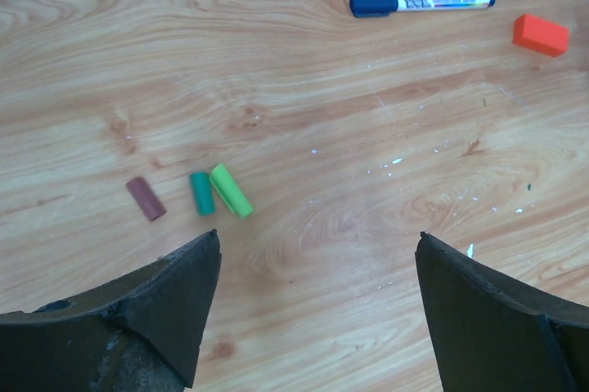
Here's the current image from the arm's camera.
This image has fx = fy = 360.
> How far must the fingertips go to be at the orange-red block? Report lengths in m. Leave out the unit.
0.320
